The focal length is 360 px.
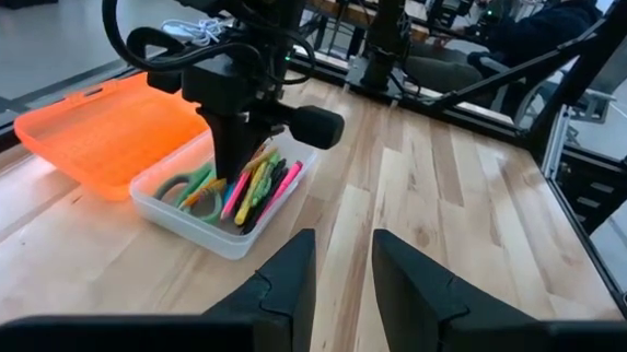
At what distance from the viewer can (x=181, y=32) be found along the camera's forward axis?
686 mm

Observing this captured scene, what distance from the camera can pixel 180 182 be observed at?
393 millimetres

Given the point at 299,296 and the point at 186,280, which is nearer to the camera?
the point at 299,296

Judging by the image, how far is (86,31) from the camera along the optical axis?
2801mm

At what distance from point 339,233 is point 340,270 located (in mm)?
54

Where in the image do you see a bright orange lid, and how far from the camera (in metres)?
[107, 135], 0.424 metres

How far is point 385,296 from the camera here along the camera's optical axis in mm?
89

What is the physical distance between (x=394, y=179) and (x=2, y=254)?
1.470ft

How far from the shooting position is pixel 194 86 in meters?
0.28

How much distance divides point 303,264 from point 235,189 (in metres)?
0.32

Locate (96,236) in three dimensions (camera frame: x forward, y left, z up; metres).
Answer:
(0.322, 0.198, -0.056)

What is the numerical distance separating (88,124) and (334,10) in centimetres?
149.2

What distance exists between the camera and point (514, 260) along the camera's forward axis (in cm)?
44.2

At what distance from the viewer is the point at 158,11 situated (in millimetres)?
3533

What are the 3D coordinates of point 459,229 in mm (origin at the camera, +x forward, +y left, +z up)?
(467, -193, -71)

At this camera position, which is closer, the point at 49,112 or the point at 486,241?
the point at 49,112

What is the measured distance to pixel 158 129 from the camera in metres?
0.47

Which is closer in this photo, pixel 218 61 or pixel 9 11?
pixel 218 61
